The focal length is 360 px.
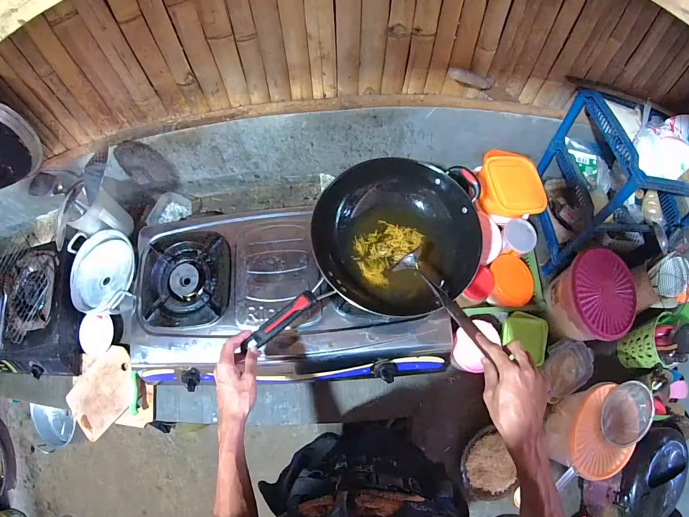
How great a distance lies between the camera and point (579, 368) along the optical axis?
2.272 ft

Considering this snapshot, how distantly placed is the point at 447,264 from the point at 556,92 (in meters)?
0.47

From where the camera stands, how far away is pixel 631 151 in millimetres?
474

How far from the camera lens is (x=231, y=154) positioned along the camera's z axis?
2.562 ft

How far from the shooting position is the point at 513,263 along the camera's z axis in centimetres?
77.8

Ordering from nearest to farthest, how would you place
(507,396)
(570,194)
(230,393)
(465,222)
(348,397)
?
(507,396)
(230,393)
(465,222)
(348,397)
(570,194)

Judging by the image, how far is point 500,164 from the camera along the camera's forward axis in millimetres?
750

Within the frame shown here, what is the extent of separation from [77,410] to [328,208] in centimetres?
82.7

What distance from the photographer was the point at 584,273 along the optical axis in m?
0.65

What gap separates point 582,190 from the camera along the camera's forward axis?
0.68 metres

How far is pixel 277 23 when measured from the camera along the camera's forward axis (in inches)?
19.09

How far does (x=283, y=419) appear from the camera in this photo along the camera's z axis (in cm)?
73.4

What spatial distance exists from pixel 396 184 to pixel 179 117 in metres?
0.46

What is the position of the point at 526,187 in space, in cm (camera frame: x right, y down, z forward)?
(41.9, -17.3, 73.9)

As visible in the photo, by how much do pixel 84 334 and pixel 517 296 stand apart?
1.29 metres

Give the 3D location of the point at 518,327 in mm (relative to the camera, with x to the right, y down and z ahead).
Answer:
(398, 148, 732)

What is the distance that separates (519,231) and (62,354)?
1.17 m

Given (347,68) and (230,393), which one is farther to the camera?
(347,68)

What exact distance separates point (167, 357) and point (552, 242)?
3.156 ft

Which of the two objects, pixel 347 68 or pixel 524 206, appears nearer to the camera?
pixel 347 68

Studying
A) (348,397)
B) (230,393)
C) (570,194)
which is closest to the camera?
(230,393)

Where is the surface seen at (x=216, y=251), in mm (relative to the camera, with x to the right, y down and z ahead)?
(-276, -18, 738)

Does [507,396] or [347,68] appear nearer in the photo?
[507,396]
